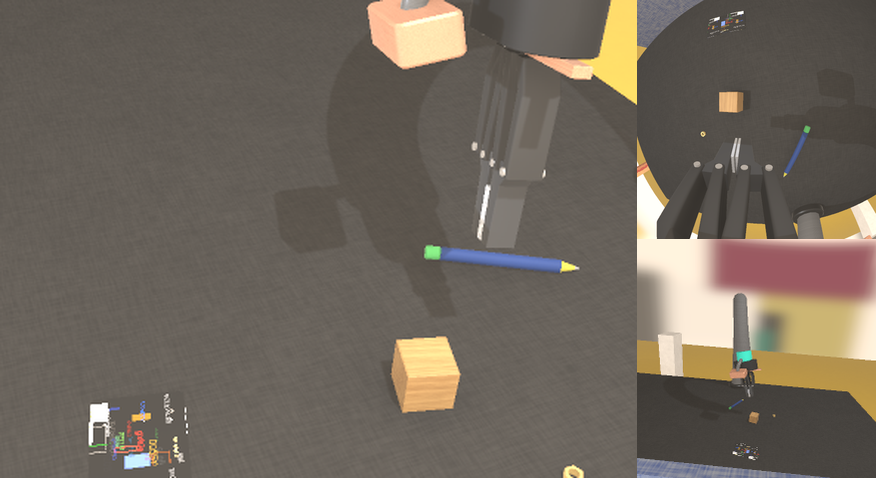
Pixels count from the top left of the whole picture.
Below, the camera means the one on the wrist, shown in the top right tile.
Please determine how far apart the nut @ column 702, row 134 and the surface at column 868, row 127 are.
35.8 centimeters

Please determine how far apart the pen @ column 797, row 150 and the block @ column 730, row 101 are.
13.6 centimeters

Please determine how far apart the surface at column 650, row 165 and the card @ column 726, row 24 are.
61.3 centimeters

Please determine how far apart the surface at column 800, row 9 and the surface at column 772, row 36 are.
9.6 centimeters

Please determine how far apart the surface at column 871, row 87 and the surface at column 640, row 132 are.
75.5 centimeters

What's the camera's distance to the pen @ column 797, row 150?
18.2 centimeters

